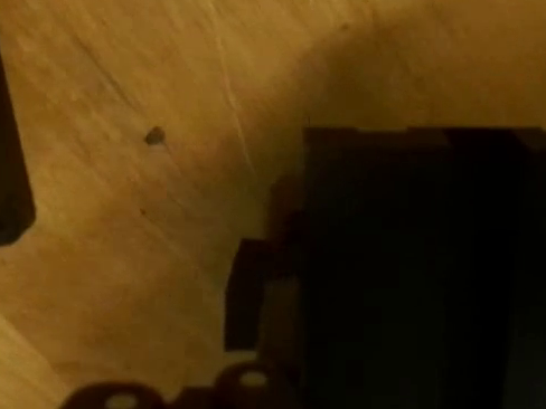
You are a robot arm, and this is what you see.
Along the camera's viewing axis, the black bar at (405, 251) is 5.6 inches out.
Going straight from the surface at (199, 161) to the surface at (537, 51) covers 3.9 inches.
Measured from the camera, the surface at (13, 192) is 9.4 inches away.
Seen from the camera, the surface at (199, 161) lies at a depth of 9.4 inches.
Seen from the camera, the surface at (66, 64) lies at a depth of 9.2 inches.
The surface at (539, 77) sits 8.7 inches from the camera.
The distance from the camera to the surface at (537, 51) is 8.6 inches.
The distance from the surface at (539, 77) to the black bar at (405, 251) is 4.1 inches.
